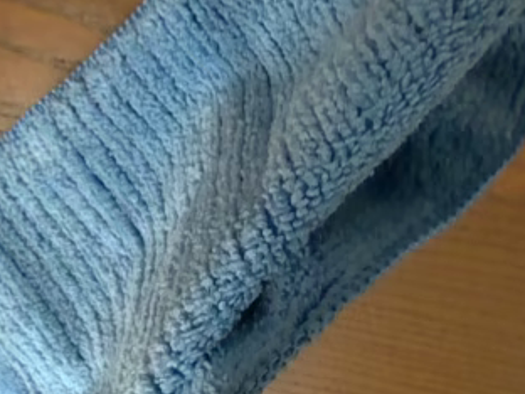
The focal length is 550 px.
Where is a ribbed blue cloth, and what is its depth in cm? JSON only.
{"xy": [293, 113], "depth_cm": 13.5}
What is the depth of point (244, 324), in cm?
13.2
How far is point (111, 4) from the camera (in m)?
0.160
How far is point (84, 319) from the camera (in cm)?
18.6
